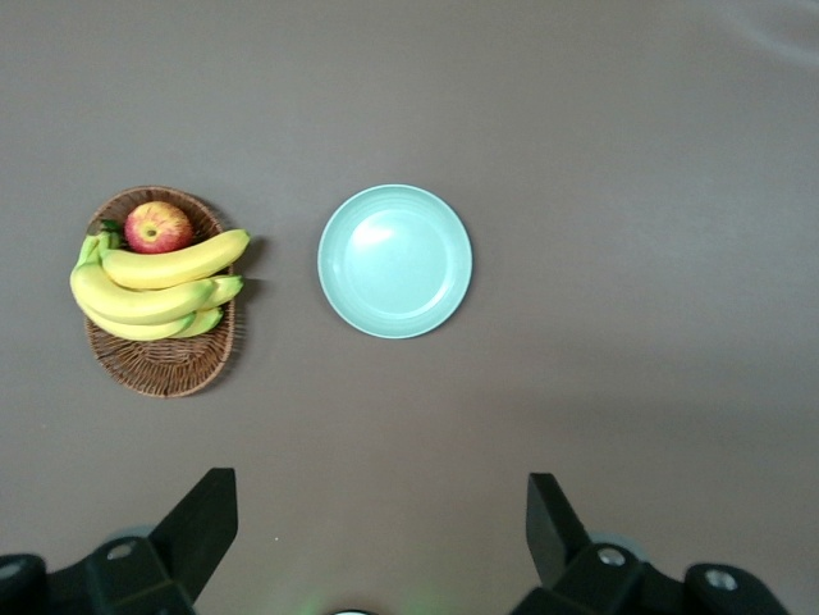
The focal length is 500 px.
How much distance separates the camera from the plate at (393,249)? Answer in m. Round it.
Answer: 0.66 meters.
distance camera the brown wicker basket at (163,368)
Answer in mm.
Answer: 690 millimeters.
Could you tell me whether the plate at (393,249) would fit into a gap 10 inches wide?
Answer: Yes.
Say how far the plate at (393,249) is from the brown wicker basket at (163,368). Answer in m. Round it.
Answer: 0.36 meters.
